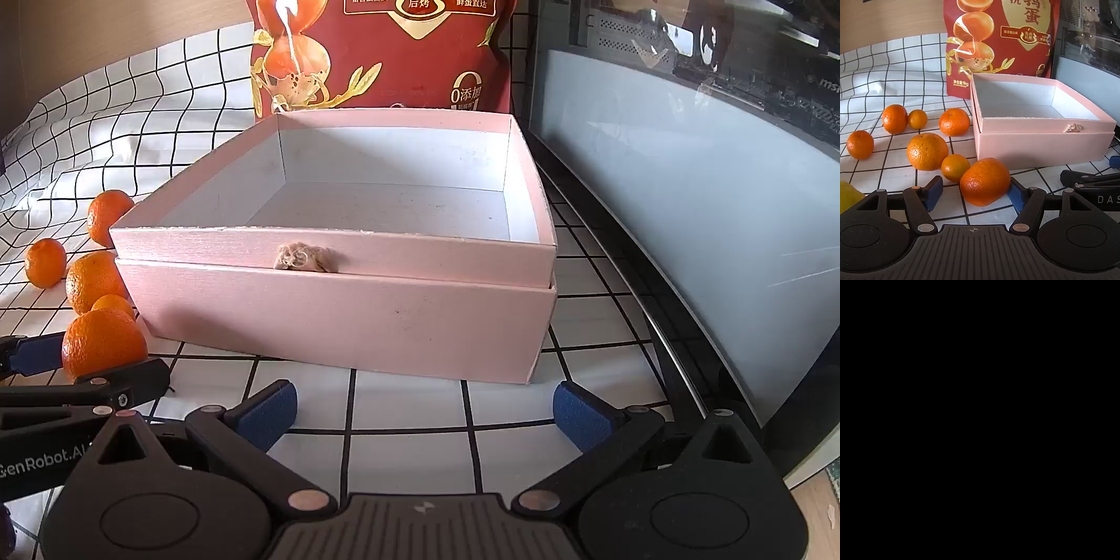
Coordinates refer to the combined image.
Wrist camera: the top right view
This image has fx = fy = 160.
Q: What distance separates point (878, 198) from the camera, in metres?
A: Approx. 0.078 metres
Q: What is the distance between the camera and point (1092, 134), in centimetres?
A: Approx. 16.8 centimetres
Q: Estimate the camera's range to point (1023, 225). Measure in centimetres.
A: Approx. 6.2 centimetres
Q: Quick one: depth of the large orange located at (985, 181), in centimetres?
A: Approx. 11.9 centimetres
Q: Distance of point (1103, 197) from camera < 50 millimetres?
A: No
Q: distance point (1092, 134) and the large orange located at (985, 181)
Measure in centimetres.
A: Approx. 15.2 centimetres
